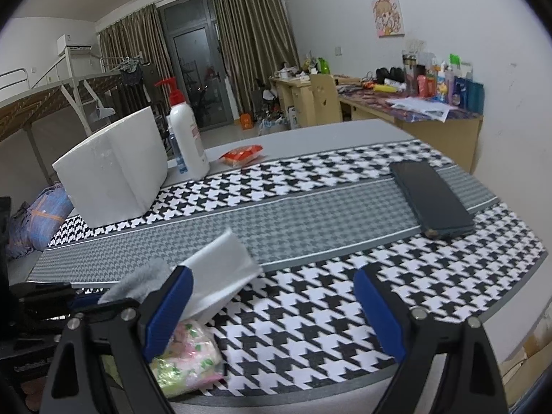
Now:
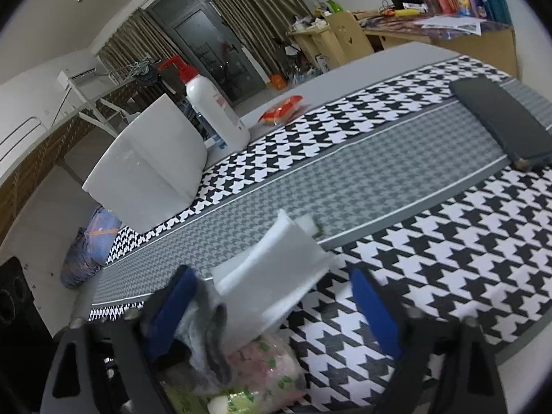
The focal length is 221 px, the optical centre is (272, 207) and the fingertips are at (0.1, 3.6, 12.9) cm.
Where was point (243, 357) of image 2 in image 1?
[175, 339]
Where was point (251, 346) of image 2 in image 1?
[183, 331]
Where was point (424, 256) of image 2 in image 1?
[327, 289]
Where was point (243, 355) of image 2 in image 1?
[175, 337]
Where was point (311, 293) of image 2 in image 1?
[235, 302]
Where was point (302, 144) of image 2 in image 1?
[251, 188]
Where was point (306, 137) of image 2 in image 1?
[256, 183]
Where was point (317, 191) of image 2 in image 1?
[254, 229]
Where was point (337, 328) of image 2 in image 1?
[252, 331]
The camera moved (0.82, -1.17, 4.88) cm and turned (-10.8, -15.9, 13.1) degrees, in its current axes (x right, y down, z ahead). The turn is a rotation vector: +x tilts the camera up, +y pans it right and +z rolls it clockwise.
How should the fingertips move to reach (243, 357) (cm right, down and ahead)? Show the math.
In image 1: (175, 339)
Lens distortion: too large to triangulate
Depth ≈ 11.3 cm
Right of the camera ≈ -1.8 cm
Down from the camera ≈ 9.3 cm
From the fingertips = (right, down, depth) − fingertips = (-1.8, 9.3, 11.3) − (0.1, 3.6, 12.9) = (-1.9, 5.7, -1.6) cm
Between the fingers? no
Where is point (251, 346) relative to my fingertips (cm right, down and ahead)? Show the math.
In image 1: (183, 331)
Lens distortion: too large to triangulate
Depth ≈ 11.7 cm
Right of the camera ≈ -1.3 cm
Down from the camera ≈ 8.6 cm
From the fingertips = (right, down, depth) − fingertips = (-1.3, 8.6, 11.7) − (0.1, 3.6, 12.9) = (-1.4, 5.0, -1.2) cm
Between the fingers? no
